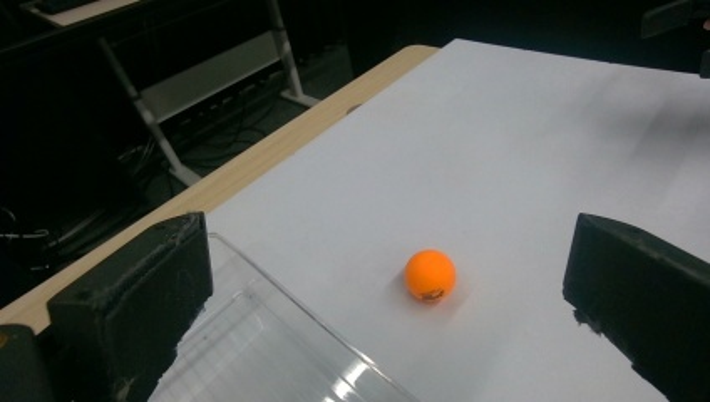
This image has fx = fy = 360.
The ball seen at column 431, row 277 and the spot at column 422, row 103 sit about 12.8 in from each other.
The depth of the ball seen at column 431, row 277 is 10.9 in.
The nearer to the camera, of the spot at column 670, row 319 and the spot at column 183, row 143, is the spot at column 670, row 319.
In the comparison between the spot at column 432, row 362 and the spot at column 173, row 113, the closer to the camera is the spot at column 432, row 362.
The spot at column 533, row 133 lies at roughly 17.3 in from the camera.
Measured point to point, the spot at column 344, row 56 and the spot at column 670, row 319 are 107.1 in apart.
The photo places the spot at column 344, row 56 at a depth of 101.2 in.
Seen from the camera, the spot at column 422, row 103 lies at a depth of 20.8 in.
